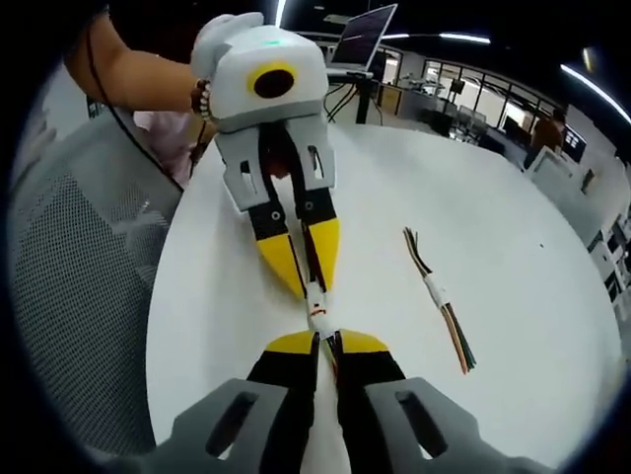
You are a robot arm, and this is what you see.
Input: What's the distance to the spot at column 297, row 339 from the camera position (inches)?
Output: 3.9
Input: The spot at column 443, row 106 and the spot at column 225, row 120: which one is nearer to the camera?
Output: spot at column 225, row 120
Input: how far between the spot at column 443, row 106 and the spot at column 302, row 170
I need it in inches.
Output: 215.7
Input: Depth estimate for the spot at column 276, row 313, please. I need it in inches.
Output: 5.8
